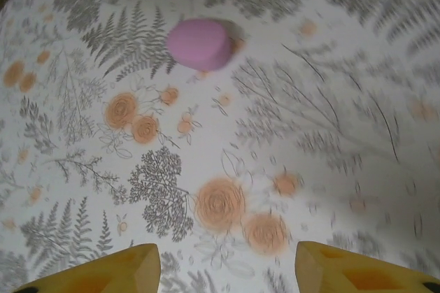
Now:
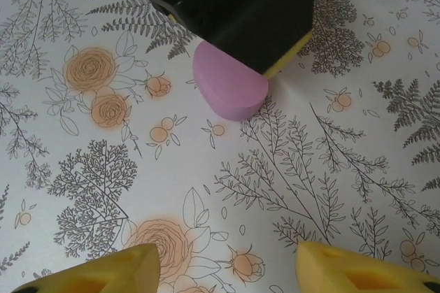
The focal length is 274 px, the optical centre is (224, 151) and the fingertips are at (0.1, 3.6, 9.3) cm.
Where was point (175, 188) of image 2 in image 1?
[211, 156]
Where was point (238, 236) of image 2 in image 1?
[272, 166]
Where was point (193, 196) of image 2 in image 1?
[226, 155]
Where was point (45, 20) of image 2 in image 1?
[80, 96]
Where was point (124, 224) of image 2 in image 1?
[188, 198]
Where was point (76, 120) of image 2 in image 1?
[126, 147]
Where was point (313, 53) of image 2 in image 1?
[268, 8]
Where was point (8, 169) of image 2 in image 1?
[99, 200]
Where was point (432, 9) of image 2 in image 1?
out of view
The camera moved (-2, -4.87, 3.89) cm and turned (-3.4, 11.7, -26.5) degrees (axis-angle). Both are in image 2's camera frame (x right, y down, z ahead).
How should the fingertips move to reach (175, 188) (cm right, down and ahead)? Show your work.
In image 1: (211, 156)
Lens distortion: small
With the camera's turn undone = (211, 156) rotated by (3.4, -11.7, 26.5) degrees = (158, 121)
Disparity in y = 121 − 188 = -67 px
Pixels from centre = 121 − 151 = -30 px
Depth = (focal length × move down − pixels from centre × move ahead) / disparity = (274 × (-4.87) − (-30) × 3.89) / (-67) = (-1334.38 − (-116.7)) / (-67) = -1217.68 / (-67) = 18.2 cm
Right of the camera = (x − centre x) × depth / focal length = (175 − 224) × 18.2 / 274 = -3.3 cm
Down from the camera = (y − centre y) × depth / focal length = (188 − 151) × 18.2 / 274 = 2.5 cm
From the fingertips = (right, down, depth) − fingertips = (-3.3, 2.5, 18.2) − (0.1, 3.6, 9.3) = (-3.4, -1.1, 8.9) cm
Is that point where the fingertips would close? no
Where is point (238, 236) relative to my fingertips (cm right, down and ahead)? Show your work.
In image 1: (272, 166)
Lens distortion: small
With the camera's turn undone = (272, 166) rotated by (3.4, -11.7, 26.5) degrees = (210, 157)
Disparity in y = 157 − 236 = -79 px
Pixels from centre = 157 − 151 = 6 px
Depth = (focal length × move down − pixels from centre × move ahead) / disparity = (274 × (-4.87) − 6 × 3.89) / (-79) = (-1334.38 − 23.34) / (-79) = -1357.72 / (-79) = 17.2 cm
Right of the camera = (x − centre x) × depth / focal length = (238 − 224) × 17.2 / 274 = 0.9 cm
Down from the camera = (y − centre y) × depth / focal length = (236 − 151) × 17.2 / 274 = 5.3 cm
From the fingertips = (right, down, depth) − fingertips = (0.9, 5.3, 17.2) − (0.1, 3.6, 9.3) = (0.8, 1.7, 7.9) cm
Is that point where the fingertips would close? no
